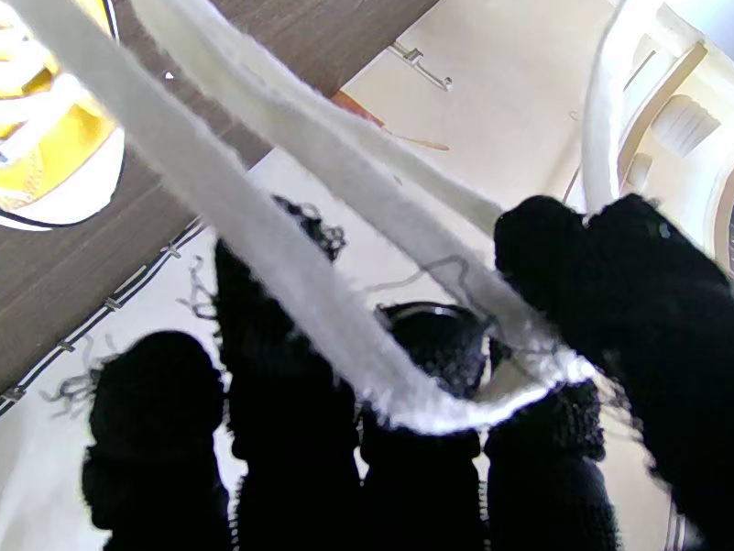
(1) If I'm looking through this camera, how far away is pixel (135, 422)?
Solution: about 80 mm
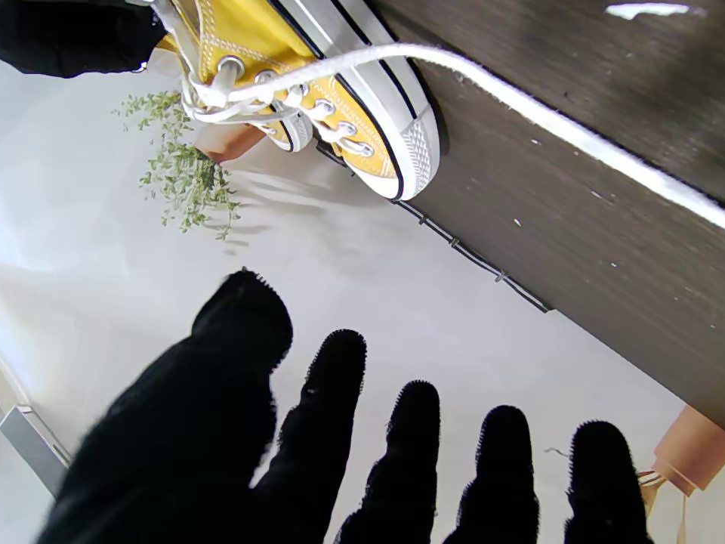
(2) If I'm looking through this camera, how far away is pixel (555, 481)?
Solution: about 428 mm
